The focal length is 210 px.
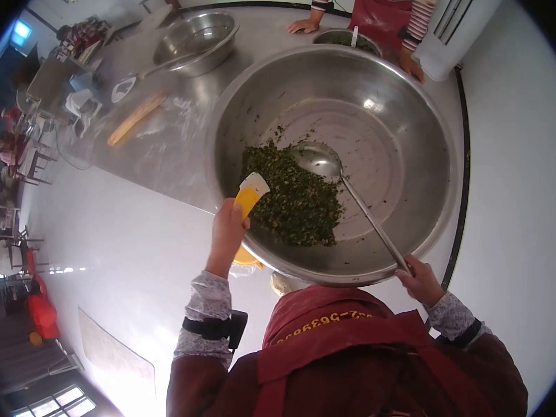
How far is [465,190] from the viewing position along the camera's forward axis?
92.4 cm

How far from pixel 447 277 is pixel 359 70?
116.1cm

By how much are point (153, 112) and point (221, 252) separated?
75.5 cm

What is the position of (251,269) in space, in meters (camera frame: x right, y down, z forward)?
(-0.119, 0.278, 0.936)

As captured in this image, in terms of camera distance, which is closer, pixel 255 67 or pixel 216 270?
pixel 216 270

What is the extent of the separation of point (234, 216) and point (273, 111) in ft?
1.428

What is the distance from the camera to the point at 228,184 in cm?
49.2

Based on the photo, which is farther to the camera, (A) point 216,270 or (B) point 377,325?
(A) point 216,270

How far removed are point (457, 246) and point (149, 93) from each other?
1.814 meters

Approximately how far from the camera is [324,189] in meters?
0.606

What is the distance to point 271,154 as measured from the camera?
0.617m

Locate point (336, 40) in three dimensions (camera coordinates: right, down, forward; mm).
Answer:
(236, -675, 632)

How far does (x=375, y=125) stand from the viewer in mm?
621

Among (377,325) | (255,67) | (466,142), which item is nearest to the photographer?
(377,325)

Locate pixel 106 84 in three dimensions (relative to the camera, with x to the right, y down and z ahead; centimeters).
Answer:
(-109.7, -82.0, 85.4)

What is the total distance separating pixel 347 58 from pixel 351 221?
0.497 metres

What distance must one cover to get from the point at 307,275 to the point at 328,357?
24.1cm

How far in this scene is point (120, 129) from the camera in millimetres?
683

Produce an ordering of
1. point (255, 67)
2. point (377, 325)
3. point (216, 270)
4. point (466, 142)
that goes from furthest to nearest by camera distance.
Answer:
point (466, 142), point (255, 67), point (216, 270), point (377, 325)

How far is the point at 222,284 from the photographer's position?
30.4 centimetres

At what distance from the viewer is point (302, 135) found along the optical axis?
0.650m

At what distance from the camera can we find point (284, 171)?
60.6 cm
